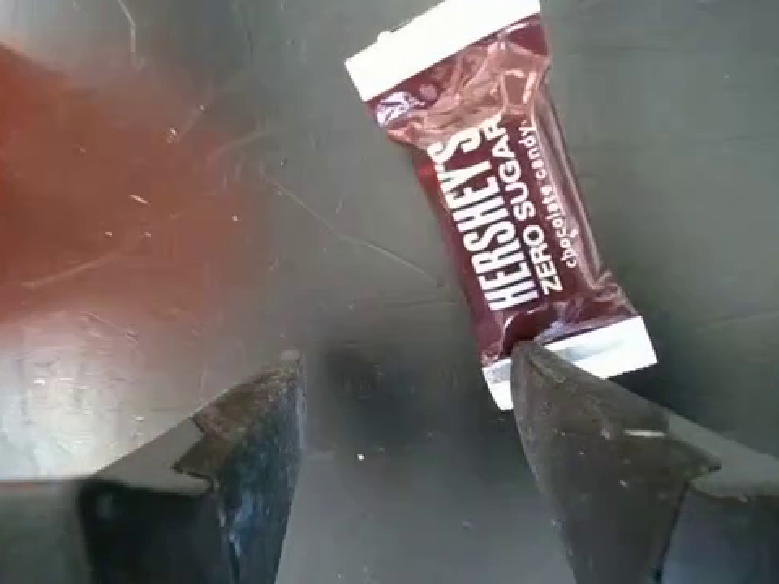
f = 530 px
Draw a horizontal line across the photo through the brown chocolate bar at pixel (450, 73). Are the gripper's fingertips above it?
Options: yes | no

no

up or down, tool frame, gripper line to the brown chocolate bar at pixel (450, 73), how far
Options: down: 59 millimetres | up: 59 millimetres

up: 59 millimetres

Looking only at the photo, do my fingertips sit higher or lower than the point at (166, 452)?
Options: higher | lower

higher

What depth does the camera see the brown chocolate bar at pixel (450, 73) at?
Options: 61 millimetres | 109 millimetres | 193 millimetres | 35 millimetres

109 millimetres

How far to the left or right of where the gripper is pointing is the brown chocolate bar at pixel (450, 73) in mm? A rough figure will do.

Right: 9 millimetres.

